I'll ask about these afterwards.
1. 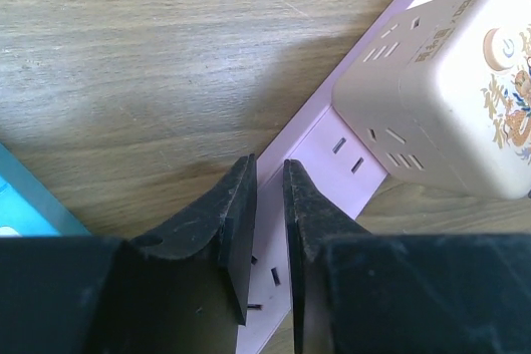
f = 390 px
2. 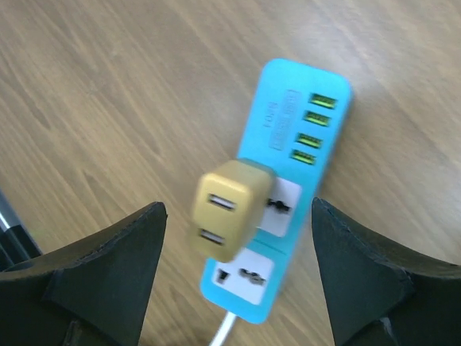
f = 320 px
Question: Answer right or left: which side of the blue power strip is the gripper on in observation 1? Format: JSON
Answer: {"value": "right"}

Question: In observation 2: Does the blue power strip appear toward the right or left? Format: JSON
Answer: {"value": "right"}

